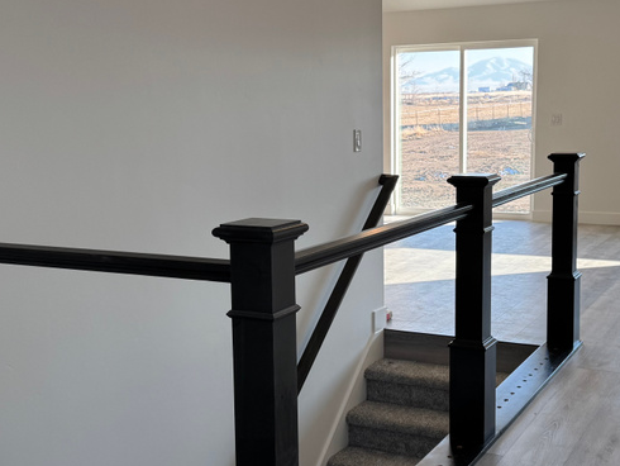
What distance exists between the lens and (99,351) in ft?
8.61

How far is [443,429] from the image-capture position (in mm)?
3921

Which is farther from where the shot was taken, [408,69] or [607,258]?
[408,69]

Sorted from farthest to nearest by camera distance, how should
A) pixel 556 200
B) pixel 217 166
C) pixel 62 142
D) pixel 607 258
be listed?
pixel 607 258 → pixel 556 200 → pixel 217 166 → pixel 62 142

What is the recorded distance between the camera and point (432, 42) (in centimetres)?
915

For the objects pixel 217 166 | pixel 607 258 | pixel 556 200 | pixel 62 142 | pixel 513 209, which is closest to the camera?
pixel 62 142

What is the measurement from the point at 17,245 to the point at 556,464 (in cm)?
166

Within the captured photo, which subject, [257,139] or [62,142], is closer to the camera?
[62,142]

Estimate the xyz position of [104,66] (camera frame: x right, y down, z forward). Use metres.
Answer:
(-0.59, -0.48, 2.56)

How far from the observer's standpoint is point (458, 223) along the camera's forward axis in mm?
2738

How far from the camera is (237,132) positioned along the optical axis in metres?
3.17

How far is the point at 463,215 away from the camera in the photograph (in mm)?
2676

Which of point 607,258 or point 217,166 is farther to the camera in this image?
point 607,258

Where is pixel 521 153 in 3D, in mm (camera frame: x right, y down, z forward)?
(2215, -824, 8887)

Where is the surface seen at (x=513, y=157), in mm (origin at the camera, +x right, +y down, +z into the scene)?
(2137, -790, 8954)

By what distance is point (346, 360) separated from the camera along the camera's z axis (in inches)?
161

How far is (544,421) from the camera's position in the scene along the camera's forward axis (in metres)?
2.93

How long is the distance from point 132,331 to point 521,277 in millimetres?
3724

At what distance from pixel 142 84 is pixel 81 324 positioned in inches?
29.9

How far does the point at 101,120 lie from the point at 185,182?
0.44 m

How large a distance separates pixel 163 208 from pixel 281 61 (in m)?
0.91

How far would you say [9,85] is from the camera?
225 centimetres

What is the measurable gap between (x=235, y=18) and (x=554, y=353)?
6.39 feet
